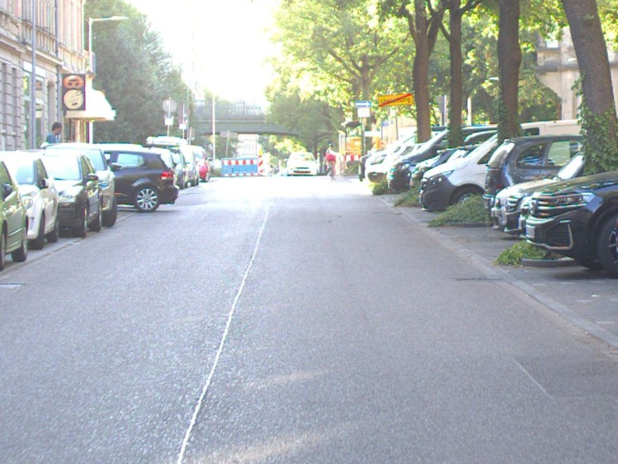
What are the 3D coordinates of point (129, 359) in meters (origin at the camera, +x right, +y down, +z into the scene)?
(-1.29, 0.92, 15.66)

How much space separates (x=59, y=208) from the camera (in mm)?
32993

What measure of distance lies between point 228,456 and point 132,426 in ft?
4.05

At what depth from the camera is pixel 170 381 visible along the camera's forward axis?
14.1m

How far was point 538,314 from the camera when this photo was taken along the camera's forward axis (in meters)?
19.7

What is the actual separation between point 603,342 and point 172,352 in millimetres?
3433

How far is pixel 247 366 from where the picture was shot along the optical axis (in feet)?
49.3

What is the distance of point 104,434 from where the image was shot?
38.7 feet

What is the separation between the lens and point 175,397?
1336cm

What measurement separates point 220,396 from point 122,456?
7.79 feet

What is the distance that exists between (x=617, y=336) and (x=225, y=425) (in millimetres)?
6056

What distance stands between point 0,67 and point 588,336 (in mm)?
46968

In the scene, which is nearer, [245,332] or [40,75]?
[245,332]

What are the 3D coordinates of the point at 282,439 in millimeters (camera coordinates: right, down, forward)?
(-141, 1086, 11419)

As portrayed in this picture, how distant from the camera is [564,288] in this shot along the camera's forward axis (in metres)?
22.8

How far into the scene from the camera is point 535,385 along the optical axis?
547 inches

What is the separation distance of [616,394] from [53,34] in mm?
62665

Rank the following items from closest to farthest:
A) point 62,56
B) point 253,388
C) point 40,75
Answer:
point 253,388, point 40,75, point 62,56

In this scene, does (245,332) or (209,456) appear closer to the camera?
(209,456)

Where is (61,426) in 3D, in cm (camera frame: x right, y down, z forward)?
(-138, 108, 1214)

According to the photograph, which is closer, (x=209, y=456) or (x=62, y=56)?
(x=209, y=456)

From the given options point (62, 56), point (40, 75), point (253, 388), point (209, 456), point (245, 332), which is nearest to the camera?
point (209, 456)

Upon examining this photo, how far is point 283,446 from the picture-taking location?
11.2 meters
